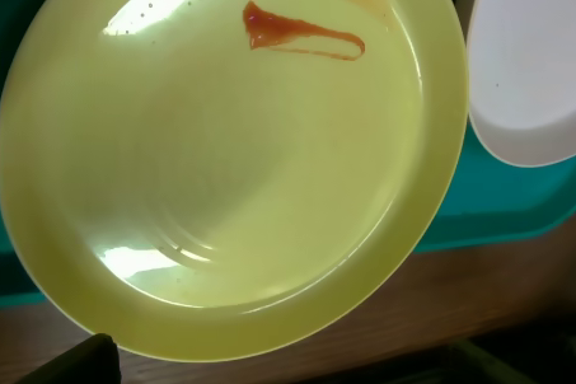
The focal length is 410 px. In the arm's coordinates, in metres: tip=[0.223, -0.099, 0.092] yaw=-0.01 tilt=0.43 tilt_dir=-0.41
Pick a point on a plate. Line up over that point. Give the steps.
Plate: at (234, 111)
Spot straight below the gripper: (188, 167)
Error right in the picture: about 0.021 m
Error up in the picture: about 0.020 m
Picture right, in the arm's axes = (cos(yaw), sin(yaw)) = (cos(-0.01), sin(-0.01)) = (1.000, -0.010)
Picture up, in the arm's axes = (-sin(yaw), cos(yaw)) = (0.010, 1.000)
Move = error right * picture right + error up * picture up = 0.021 * (1.000, -0.010) + 0.020 * (0.010, 1.000) = (0.021, 0.020) m
New position = tip + move = (0.223, -0.099) + (0.021, 0.020) = (0.244, -0.079) m
Length of the move = sqrt(0.021^2 + 0.020^2) = 0.029 m
Lined up before the move (within 0.02 m)? 0.029 >= 0.02, so no
